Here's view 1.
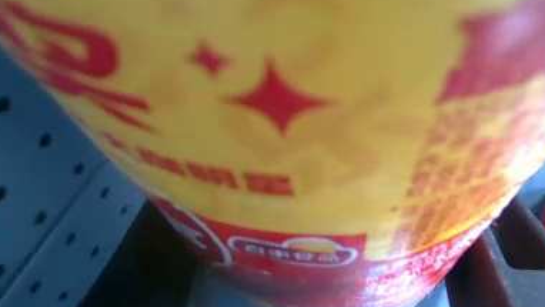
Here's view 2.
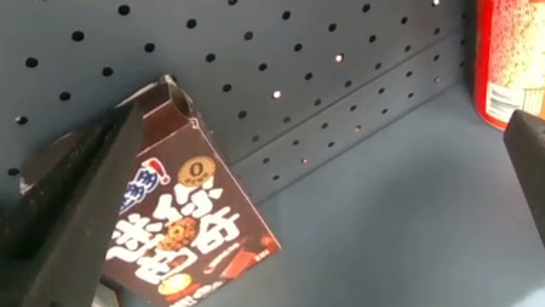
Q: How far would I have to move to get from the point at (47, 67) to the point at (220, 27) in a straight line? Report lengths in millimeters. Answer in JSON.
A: {"result_mm": 92}
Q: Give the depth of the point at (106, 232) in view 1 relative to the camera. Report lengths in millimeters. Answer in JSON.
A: {"result_mm": 250}
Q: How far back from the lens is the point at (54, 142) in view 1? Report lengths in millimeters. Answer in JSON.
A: {"result_mm": 196}
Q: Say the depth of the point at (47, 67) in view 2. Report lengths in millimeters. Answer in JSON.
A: {"result_mm": 238}
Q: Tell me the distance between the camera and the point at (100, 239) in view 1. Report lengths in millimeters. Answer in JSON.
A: {"result_mm": 249}
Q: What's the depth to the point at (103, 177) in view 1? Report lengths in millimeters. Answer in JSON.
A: {"result_mm": 231}
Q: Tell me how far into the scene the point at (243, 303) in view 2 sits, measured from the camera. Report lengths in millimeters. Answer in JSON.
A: {"result_mm": 338}
